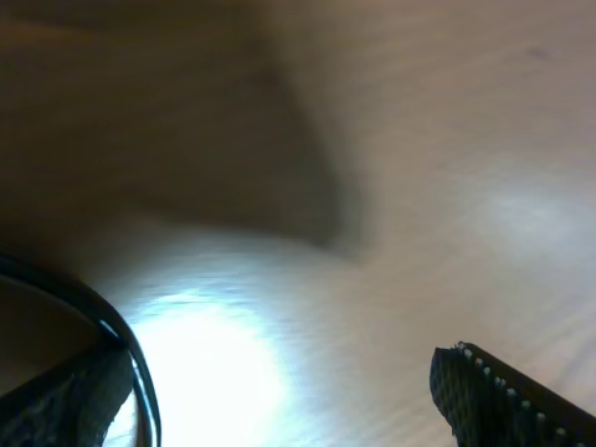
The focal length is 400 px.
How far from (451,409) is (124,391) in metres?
0.079

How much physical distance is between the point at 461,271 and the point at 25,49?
0.471 ft

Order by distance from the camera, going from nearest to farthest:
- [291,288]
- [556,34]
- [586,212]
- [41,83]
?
[41,83], [291,288], [556,34], [586,212]

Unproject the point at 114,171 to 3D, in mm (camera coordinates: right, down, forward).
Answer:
(-39, -11, 84)

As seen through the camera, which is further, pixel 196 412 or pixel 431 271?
pixel 431 271

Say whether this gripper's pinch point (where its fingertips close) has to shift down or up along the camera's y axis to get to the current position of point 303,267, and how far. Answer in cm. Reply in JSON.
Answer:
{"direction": "up", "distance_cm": 2.1}

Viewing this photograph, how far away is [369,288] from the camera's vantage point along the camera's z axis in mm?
130

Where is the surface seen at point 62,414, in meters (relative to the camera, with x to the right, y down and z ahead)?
(-0.045, 0.036, 0.074)

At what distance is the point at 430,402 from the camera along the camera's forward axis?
6.47 inches

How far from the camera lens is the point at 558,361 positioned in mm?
209

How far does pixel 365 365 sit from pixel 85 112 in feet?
0.374

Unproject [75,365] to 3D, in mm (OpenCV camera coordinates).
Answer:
(-45, 29, 79)

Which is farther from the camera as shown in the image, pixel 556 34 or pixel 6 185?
pixel 556 34

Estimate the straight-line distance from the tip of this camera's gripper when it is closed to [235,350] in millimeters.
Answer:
20

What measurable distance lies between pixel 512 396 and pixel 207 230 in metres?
0.071

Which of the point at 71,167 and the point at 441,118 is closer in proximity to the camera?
the point at 71,167

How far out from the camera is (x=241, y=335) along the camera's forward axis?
0.111 m

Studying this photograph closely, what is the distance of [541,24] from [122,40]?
0.429 feet

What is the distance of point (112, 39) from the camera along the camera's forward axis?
0.077m

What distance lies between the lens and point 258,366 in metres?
0.117

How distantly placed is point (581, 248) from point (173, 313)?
0.603 feet

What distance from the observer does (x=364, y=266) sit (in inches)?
4.95

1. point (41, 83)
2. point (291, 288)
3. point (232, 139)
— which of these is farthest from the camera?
point (291, 288)

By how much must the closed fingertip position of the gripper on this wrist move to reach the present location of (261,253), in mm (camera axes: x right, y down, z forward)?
(-5, -26, 12)

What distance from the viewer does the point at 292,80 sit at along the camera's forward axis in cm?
9.7

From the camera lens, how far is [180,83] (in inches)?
3.36

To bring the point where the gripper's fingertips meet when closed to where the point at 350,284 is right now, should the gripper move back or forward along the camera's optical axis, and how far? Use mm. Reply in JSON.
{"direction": "forward", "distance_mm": 30}
